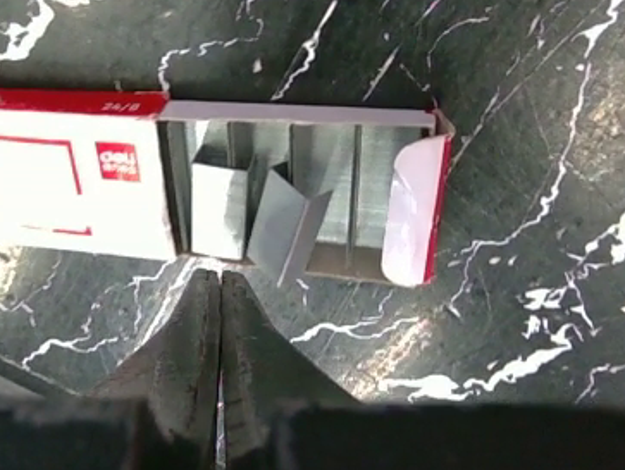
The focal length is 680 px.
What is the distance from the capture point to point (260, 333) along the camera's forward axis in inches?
4.14

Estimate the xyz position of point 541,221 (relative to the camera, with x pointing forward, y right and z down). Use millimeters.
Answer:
(151, 48, -3)

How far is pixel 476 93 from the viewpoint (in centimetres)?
13.5

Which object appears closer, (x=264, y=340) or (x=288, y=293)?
(x=264, y=340)

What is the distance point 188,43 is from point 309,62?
25mm

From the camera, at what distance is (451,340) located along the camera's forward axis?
0.177 m

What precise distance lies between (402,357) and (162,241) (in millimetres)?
71

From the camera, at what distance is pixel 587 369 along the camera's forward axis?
0.576 feet

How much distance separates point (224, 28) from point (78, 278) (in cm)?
8.9

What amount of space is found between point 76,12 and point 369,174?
7.1 centimetres

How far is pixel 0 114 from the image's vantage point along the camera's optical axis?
0.461 feet

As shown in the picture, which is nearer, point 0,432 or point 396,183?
point 0,432

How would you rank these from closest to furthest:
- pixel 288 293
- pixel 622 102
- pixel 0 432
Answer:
pixel 0 432 < pixel 622 102 < pixel 288 293

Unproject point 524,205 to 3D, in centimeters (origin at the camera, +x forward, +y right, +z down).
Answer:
(14.9, 4.4, -0.6)

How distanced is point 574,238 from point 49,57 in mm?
121

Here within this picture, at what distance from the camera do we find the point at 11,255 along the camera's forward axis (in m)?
0.184

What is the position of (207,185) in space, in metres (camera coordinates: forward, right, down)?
(0.146, -0.023, -0.011)

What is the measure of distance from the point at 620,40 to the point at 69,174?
11.3cm

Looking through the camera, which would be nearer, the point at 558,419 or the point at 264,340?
the point at 558,419

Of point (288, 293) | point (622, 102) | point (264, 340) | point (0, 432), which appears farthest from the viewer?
point (288, 293)

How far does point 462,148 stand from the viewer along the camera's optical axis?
14.2cm

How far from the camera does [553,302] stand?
0.539 ft

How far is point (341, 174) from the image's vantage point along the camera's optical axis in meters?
0.146
